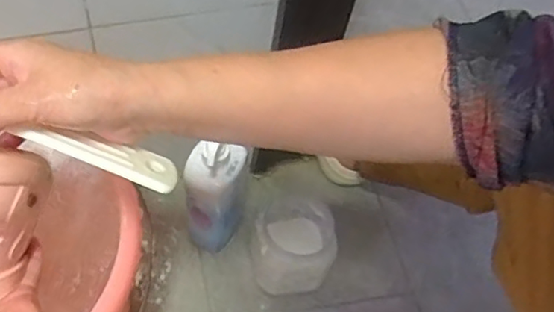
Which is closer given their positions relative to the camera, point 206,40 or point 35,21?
point 35,21

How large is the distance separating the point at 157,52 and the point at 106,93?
409 mm

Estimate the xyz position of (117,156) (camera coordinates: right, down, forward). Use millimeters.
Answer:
(-98, 0, 349)

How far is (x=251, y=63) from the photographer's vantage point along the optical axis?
33.3 cm

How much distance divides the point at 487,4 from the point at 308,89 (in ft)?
3.697

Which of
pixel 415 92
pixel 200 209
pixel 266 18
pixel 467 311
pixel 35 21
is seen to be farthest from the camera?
pixel 467 311

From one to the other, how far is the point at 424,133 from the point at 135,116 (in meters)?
0.159

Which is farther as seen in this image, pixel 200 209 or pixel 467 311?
pixel 467 311

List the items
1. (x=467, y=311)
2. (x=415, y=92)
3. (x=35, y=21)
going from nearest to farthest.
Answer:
(x=415, y=92)
(x=35, y=21)
(x=467, y=311)

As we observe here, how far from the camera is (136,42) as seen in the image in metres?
0.682

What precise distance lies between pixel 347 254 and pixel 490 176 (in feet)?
2.044

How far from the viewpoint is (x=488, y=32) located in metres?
0.336

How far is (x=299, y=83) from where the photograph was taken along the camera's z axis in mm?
330

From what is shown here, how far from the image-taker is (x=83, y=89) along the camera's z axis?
305 mm

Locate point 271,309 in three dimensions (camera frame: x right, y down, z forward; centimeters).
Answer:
(-1.3, 23.1, 90.1)

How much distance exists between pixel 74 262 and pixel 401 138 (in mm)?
383

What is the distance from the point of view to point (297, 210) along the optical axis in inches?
36.26

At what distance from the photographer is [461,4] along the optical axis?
4.426 feet

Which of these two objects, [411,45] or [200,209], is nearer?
[411,45]

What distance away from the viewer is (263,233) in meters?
0.825

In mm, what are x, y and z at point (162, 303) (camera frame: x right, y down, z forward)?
(-175, 225, 880)

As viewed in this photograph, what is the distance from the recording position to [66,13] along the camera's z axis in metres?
0.612
